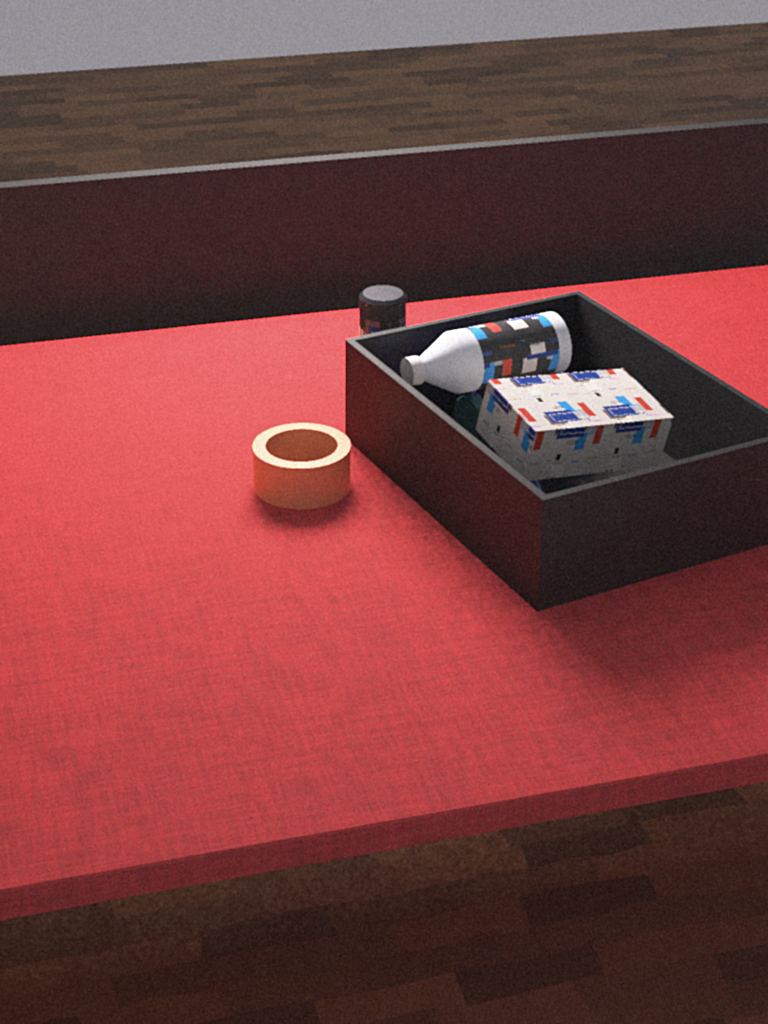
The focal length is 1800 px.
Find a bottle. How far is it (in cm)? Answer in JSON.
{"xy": [492, 353], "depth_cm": 188.4}
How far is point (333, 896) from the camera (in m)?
2.526
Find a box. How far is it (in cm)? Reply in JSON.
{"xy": [573, 423], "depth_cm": 174.7}
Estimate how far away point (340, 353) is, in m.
2.189
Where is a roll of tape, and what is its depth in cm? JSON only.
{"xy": [302, 466], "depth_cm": 183.2}
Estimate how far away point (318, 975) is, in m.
2.391
